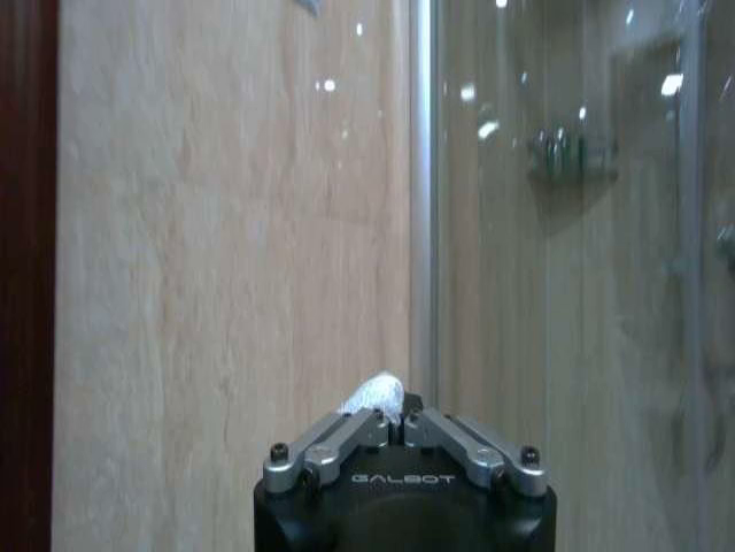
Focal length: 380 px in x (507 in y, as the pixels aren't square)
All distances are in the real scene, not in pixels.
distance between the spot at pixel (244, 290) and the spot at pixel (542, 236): 42.1 cm
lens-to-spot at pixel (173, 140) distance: 36.4 cm
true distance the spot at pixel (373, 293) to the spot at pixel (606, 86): 38.9 cm
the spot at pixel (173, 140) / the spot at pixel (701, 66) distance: 59.0 cm
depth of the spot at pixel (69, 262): 30.2 cm
